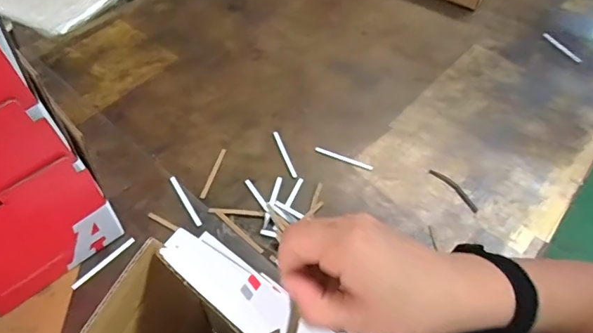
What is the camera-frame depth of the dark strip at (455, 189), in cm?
67.9
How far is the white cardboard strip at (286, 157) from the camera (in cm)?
70.9
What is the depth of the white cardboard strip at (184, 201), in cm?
66.1
